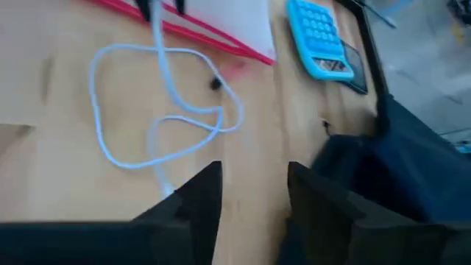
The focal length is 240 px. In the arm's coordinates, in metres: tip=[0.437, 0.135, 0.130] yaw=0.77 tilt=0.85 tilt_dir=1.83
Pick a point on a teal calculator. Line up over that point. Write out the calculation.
Teal calculator: pixel (321, 51)
Where the gripper would land: (170, 197)
Gap right in the picture ≈ 0.227 m
Gap up in the picture ≈ 0.248 m
Picture right, in the arm's axes = (cos(yaw), sin(yaw)) = (cos(0.77), sin(0.77)) = (0.718, 0.696)
Picture up, in the arm's axes = (-sin(yaw), cos(yaw)) = (-0.696, 0.718)
Move = gap right * picture right + gap up * picture up = 0.227 * (0.718, 0.696) + 0.248 * (-0.696, 0.718) = (-0.010, 0.336) m
Target = tip + move = (0.437, 0.135) + (-0.010, 0.336) = (0.427, 0.471) m
Length of the move = sqrt((-0.010)^2 + 0.336^2) = 0.336 m
Lined up before moving (within 0.02 m)? 0.336 >= 0.02, so no
